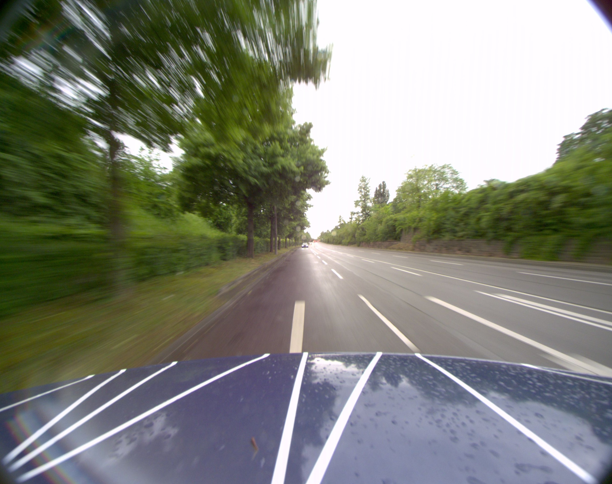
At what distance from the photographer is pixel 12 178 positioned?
7531mm

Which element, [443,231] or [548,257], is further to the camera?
[443,231]

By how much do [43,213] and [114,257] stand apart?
8.03 m

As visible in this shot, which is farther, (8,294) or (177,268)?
(177,268)

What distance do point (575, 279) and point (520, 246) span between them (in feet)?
17.9

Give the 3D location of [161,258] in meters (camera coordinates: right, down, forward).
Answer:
(-3.96, 0.45, 5.99)

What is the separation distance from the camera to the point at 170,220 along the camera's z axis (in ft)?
57.5

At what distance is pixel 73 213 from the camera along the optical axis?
9.60 meters

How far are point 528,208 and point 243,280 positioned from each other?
1586 centimetres

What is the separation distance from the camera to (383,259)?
18.9m

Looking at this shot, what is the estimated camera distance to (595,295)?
608 cm

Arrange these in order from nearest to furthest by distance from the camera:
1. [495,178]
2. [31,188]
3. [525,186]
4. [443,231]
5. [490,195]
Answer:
[31,188]
[525,186]
[490,195]
[495,178]
[443,231]

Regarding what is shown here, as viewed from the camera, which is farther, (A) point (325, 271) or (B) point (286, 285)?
(A) point (325, 271)

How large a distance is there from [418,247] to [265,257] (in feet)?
55.1

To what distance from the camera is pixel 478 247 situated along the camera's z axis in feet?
52.7

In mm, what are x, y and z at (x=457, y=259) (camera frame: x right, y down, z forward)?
(11692, 1334, 16851)

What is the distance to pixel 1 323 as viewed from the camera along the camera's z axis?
9.20 feet

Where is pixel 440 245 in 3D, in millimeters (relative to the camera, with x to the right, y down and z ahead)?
(12473, 289, 20331)

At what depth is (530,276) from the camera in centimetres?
907

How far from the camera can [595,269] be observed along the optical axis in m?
9.38

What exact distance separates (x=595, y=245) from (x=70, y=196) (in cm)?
2351

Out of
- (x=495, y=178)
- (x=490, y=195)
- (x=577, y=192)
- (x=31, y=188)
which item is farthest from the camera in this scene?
(x=495, y=178)

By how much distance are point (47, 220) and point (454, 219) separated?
25641mm
